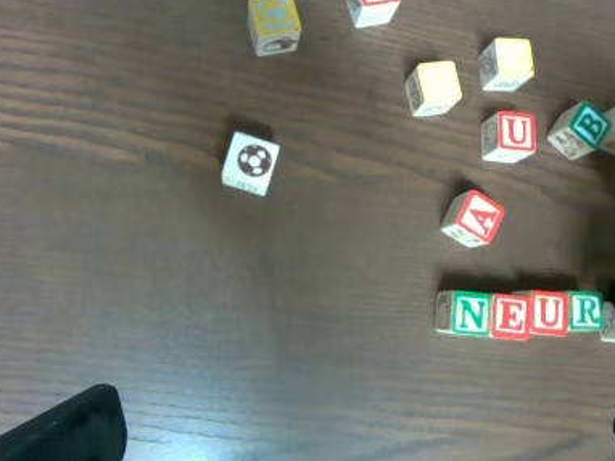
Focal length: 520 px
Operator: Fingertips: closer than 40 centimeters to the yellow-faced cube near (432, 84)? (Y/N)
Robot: Y
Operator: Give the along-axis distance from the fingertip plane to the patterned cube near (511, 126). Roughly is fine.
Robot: 12 inches
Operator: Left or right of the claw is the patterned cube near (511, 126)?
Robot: Right
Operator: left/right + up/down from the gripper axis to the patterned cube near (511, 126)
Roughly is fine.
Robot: Right 4 inches; down 1 inch
